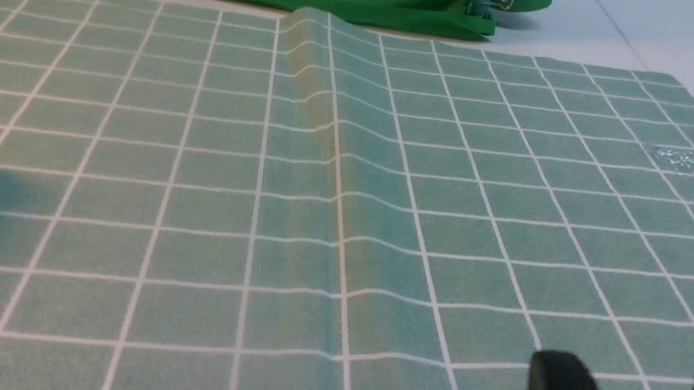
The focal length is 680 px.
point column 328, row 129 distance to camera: 466 millimeters.
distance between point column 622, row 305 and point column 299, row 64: 303 millimeters.
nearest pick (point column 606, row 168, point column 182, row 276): Point column 182, row 276.
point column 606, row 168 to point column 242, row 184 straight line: 266 millimeters.
